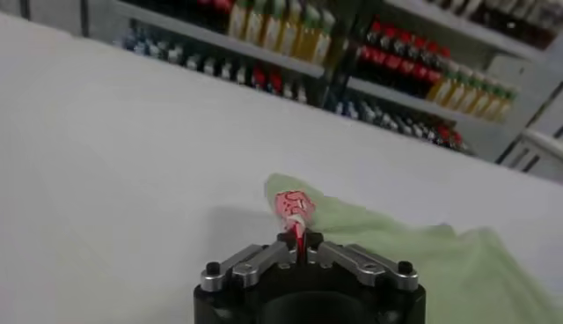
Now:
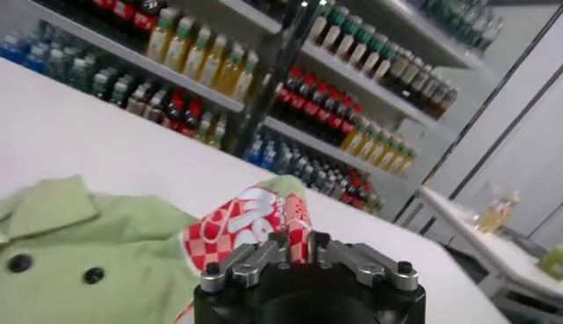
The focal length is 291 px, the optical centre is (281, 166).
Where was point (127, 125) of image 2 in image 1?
[264, 104]
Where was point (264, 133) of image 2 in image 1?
[343, 94]
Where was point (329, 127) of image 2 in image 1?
[414, 78]
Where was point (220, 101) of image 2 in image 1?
[300, 69]
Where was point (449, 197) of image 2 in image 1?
[555, 136]
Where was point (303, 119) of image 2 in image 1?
[386, 74]
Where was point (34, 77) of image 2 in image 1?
[185, 73]
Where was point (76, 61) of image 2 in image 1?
[169, 53]
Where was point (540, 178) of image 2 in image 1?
out of view
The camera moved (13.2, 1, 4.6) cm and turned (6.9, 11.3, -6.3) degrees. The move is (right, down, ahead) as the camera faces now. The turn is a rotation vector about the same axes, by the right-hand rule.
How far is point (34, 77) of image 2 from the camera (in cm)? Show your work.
Same point in image 1: (185, 73)
Lens distortion: small
Corrected for the turn = (185, 73) rotated by (-6.9, -11.3, 6.3) degrees = (131, 91)
Parallax in x = 131 - 34 = 97 px
Pixels from centre = 131 - 281 = -150 px
Depth = (focal length * move right - pixels from centre * move ahead) / parallax = (291 * 13.2 - (-150) * 4.6) / 97 = (3841.2 - (-690)) / 97 = 4531.2 / 97 = 46.7 cm
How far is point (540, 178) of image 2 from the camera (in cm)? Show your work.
Same point in image 1: out of view, so can't triangulate
Depth by eye ~ 259.0 cm
